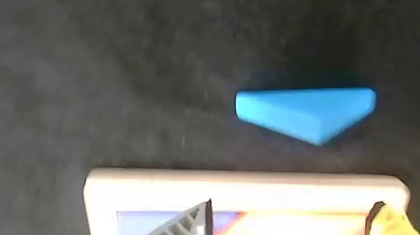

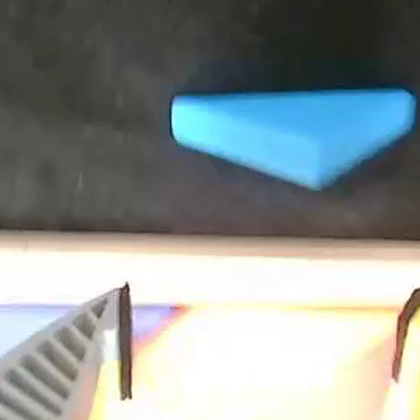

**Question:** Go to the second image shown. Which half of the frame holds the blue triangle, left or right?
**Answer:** right

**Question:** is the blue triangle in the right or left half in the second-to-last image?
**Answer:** right

